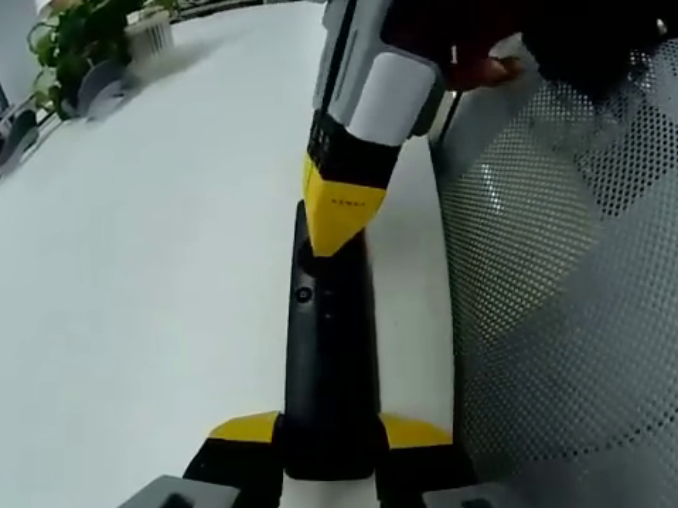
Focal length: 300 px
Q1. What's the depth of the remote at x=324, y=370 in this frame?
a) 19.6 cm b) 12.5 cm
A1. b) 12.5 cm

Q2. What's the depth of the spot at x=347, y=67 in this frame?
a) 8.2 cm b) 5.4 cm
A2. a) 8.2 cm

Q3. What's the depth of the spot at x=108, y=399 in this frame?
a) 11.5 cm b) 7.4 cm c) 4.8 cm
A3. a) 11.5 cm

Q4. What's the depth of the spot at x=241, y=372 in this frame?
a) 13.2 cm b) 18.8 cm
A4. a) 13.2 cm

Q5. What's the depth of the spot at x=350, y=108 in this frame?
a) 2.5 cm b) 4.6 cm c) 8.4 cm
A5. c) 8.4 cm

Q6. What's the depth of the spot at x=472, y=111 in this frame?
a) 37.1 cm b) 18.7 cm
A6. b) 18.7 cm

